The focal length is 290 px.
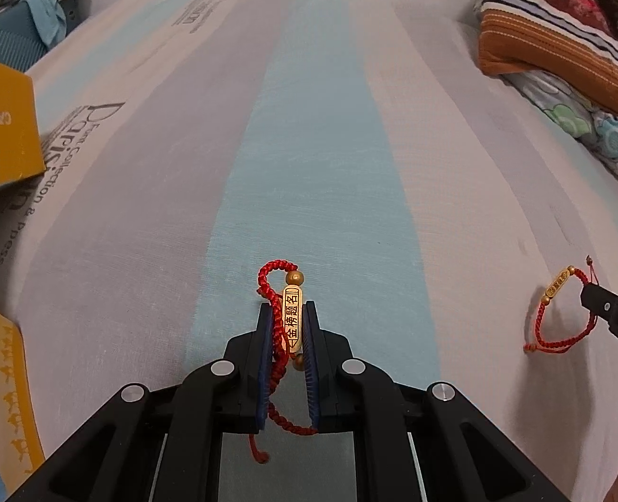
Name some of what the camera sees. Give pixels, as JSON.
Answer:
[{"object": "blue case", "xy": [9, 38]}]

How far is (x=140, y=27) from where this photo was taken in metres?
0.463

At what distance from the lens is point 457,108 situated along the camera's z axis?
36.3 centimetres

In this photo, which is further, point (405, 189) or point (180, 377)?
point (405, 189)

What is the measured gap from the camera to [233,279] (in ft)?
0.568

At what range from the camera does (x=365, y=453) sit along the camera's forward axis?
0.049m

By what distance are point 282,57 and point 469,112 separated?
0.304 m

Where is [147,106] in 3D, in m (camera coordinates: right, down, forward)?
(-0.195, -0.177, 0.284)

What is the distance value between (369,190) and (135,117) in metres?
0.275

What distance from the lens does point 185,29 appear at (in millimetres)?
458

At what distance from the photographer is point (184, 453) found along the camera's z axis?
0.144 feet

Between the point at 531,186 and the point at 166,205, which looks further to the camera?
the point at 531,186

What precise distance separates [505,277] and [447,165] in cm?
13.2

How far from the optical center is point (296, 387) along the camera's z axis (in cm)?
14.2

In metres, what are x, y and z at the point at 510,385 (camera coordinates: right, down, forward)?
(0.141, 0.092, 0.149)

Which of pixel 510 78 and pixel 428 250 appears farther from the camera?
pixel 510 78

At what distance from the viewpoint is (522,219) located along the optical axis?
23.9 centimetres
